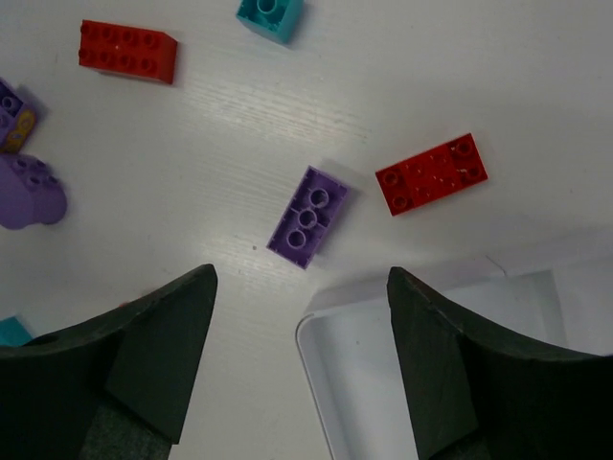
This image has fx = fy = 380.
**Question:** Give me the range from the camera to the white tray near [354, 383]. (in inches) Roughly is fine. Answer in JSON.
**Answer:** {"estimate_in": 11}

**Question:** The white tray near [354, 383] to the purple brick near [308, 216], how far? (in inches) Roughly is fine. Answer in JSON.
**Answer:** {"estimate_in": 5}

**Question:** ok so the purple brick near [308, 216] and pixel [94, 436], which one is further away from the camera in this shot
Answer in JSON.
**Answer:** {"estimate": "purple brick near [308, 216]"}

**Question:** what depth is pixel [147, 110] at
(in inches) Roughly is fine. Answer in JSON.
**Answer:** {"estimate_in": 11}

